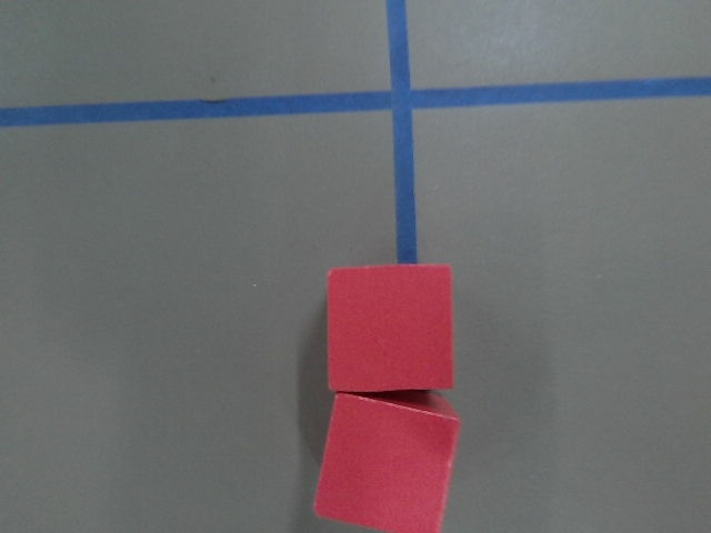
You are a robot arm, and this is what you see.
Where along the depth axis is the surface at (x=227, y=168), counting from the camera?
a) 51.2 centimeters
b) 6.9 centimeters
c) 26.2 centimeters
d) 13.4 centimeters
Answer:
c
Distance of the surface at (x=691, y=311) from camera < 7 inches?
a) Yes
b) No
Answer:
b
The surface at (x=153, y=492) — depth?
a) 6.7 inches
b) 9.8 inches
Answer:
b
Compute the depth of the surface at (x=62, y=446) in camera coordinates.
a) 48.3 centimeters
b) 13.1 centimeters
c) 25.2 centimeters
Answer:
c
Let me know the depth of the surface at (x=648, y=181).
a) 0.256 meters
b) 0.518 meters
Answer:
a
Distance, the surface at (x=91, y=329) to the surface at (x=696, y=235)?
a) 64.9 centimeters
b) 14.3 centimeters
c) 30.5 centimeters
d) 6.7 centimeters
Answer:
c
